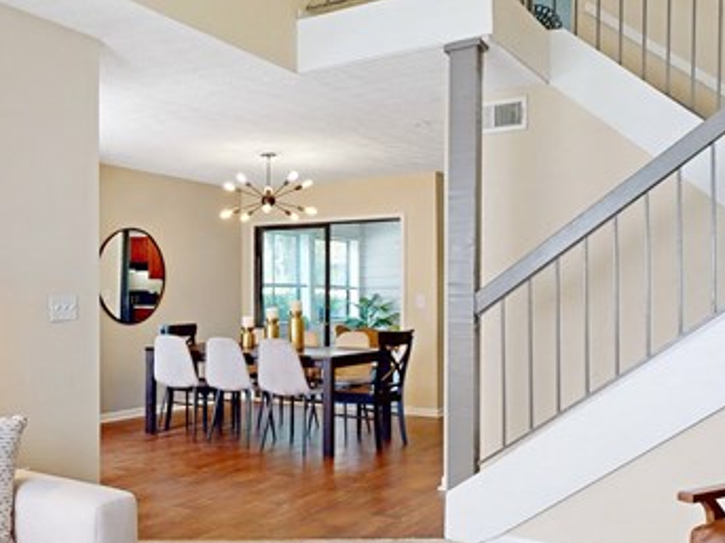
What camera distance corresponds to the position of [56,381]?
373 centimetres

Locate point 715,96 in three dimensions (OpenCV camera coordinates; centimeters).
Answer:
(198, -101, 521)

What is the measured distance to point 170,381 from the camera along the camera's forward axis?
6926mm

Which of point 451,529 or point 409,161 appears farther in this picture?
point 409,161

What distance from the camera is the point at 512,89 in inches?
192

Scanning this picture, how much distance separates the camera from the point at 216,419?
7.16 m

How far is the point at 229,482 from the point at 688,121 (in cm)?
323

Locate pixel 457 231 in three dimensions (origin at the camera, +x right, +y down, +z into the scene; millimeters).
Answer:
(420, -190, 4152)

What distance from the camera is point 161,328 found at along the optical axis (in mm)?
8198

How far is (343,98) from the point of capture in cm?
508

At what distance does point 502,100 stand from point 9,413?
10.1 feet

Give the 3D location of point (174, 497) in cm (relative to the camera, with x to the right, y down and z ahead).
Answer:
(-110, 129, 480)

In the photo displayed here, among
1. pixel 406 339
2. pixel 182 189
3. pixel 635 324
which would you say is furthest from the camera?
pixel 182 189

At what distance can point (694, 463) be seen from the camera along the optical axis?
3.63 metres

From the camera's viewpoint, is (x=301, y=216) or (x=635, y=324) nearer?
(x=635, y=324)

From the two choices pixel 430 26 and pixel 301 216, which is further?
pixel 301 216

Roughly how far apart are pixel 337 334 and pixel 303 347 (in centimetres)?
73

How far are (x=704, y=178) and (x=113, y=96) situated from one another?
10.4 feet

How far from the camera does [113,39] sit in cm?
386

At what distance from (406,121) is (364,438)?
2.56 meters

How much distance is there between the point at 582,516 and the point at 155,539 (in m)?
1.93

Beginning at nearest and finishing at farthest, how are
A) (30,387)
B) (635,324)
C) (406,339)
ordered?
(30,387) < (635,324) < (406,339)

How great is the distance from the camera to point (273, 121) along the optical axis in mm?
5586
